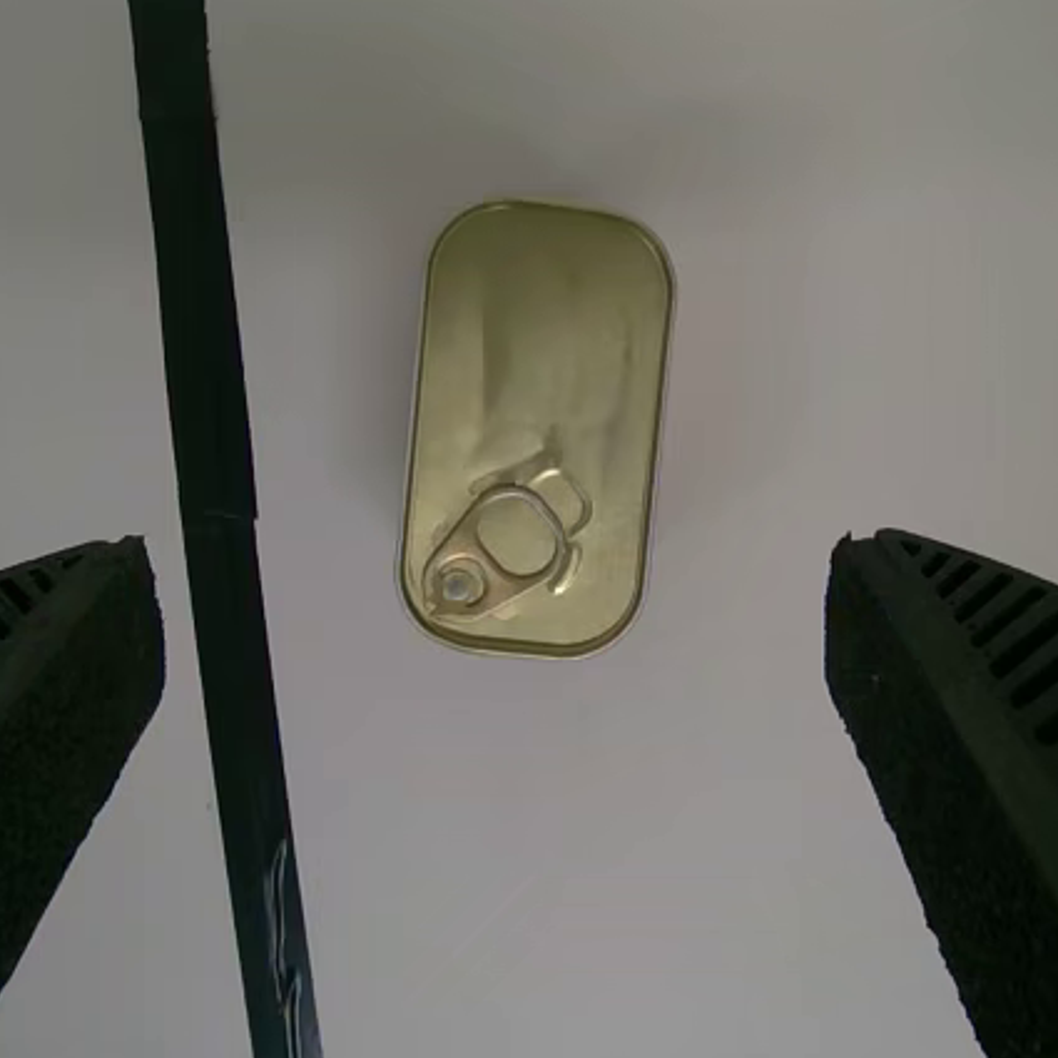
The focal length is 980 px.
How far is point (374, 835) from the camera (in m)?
0.264
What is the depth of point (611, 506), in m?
0.222
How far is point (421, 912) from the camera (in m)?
0.266
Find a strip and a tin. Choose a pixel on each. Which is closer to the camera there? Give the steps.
Strip: pixel (210, 379), depth ≈ 25.7 cm
Tin: pixel (541, 349), depth ≈ 21.8 cm
Comparison: 21.8 < 25.7
Closer to the camera: tin
